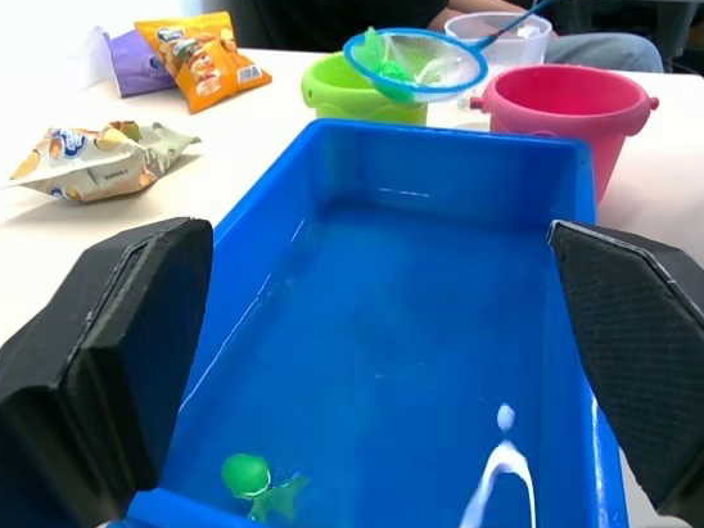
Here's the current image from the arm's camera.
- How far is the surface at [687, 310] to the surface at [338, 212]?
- 32.4cm.
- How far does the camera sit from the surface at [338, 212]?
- 37.8cm.
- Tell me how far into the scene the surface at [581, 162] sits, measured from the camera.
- 29.0cm.
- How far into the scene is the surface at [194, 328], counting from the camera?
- 8.5cm.
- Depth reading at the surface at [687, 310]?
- 6.1cm.
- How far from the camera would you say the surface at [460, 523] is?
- 17.9cm.
